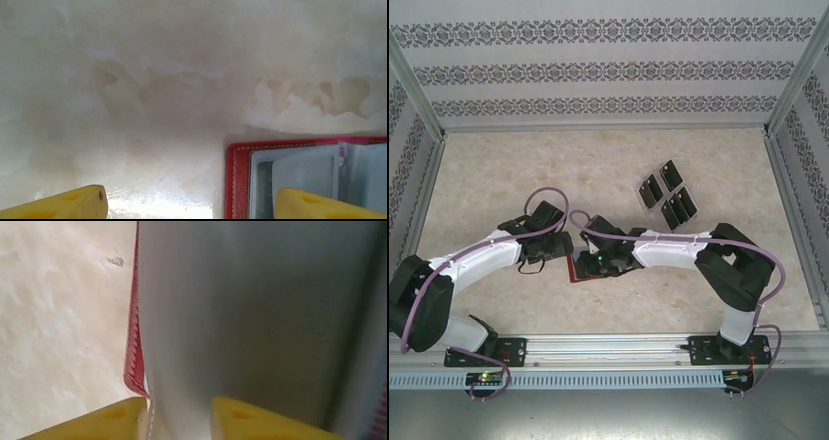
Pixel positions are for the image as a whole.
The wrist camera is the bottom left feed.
wrist image vertical delta from the gripper axis to the grey plastic pocket leaf at (270, 250):
up by 4.3 cm
left or right from the gripper to the grey plastic pocket leaf at (270, 250):
right
forward end effector travel left to the grey plastic pocket leaf at (270, 250):
1.6 cm
